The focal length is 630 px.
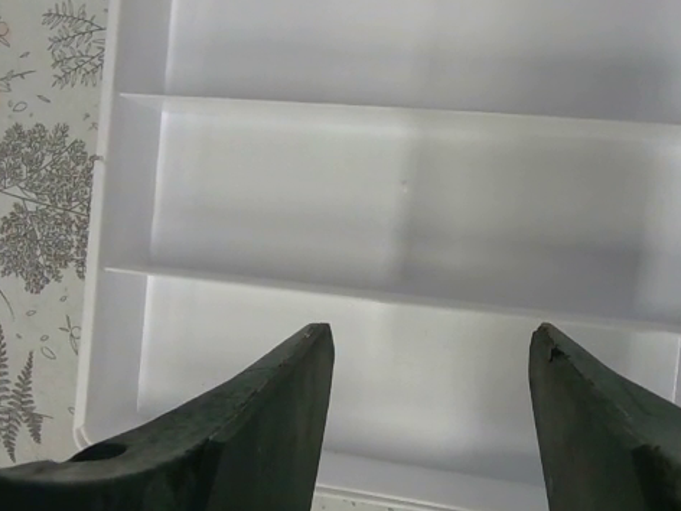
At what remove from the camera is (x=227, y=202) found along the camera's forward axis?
0.32 m

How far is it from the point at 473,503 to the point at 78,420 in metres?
0.18

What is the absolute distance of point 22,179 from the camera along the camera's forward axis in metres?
0.36

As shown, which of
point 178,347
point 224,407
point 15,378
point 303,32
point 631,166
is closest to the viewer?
point 224,407

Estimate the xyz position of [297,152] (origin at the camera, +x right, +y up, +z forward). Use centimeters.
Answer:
(-1.9, 5.0, 30.7)

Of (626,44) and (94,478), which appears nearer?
(94,478)

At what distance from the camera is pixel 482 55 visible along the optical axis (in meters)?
0.28

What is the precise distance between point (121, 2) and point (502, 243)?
20.2 centimetres

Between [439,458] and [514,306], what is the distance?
79 millimetres

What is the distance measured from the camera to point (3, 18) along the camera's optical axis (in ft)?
1.19

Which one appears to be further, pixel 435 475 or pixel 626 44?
pixel 435 475

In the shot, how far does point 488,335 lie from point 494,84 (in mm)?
114

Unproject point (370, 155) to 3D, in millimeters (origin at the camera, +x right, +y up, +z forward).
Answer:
(15, 47, 295)

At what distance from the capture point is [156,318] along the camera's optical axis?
0.33 m

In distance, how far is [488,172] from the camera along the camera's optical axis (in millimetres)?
277

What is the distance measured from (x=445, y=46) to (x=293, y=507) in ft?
0.75

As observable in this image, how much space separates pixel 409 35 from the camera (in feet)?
0.95

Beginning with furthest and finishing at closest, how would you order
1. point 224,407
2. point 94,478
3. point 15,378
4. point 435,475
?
point 15,378
point 435,475
point 224,407
point 94,478

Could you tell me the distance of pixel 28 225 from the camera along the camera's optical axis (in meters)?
0.36

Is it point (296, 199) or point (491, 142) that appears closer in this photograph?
point (491, 142)

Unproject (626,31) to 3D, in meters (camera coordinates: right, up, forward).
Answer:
(0.125, 0.099, 0.258)

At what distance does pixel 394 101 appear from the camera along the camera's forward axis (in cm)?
29.1

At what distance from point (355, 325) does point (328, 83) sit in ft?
0.38
